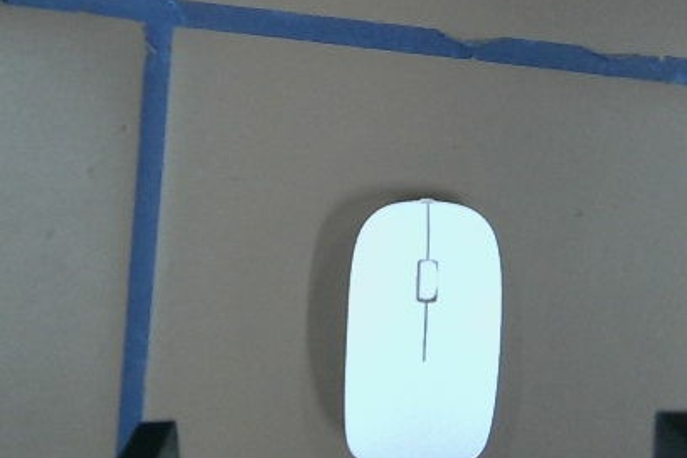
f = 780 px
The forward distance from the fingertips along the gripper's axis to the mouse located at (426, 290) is 13.0 centimeters.
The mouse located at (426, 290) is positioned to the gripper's right.
